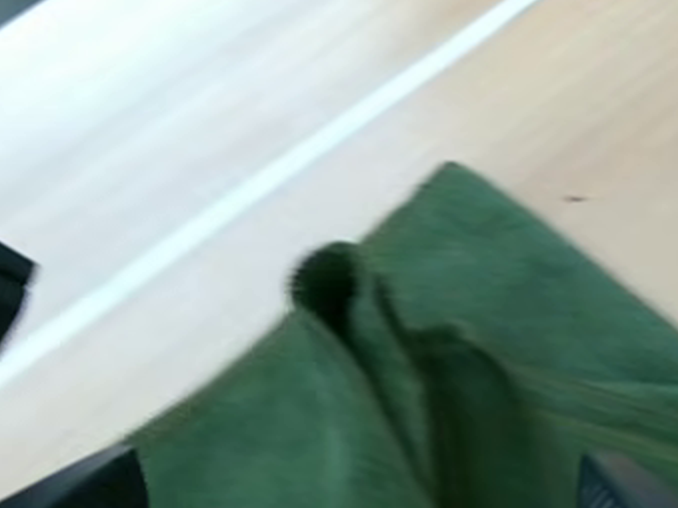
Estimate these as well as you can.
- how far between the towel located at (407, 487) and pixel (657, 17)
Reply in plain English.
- The actual distance between the towel located at (407, 487) and pixel (657, 17) is close to 0.210 m.
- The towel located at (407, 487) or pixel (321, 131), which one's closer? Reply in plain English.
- When pixel (321, 131) and the towel located at (407, 487) are compared by distance to the camera, the closer is the towel located at (407, 487).
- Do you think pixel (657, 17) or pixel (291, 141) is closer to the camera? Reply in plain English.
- For pixel (657, 17) versus pixel (291, 141), closer to the camera is pixel (657, 17).
